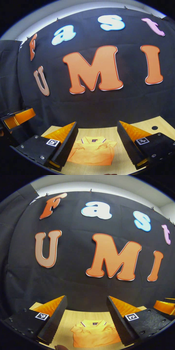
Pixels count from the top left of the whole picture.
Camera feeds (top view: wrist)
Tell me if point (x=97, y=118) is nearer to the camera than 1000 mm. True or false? true
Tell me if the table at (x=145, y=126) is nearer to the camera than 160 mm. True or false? false
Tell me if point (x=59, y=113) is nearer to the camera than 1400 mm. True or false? true
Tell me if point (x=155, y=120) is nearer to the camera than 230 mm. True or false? false
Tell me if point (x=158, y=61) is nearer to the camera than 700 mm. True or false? true
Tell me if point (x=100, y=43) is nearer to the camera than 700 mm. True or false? true
